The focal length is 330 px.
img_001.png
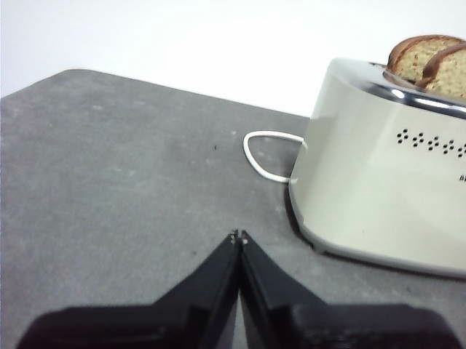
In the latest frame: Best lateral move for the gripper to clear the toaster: left.
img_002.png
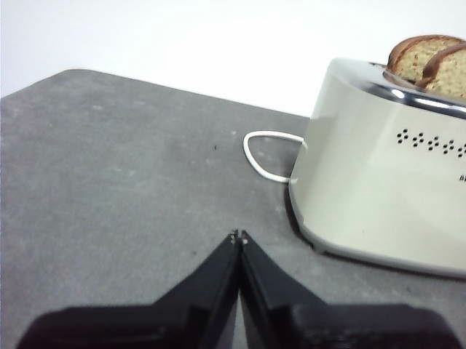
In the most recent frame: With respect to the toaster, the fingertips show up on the left side of the frame.
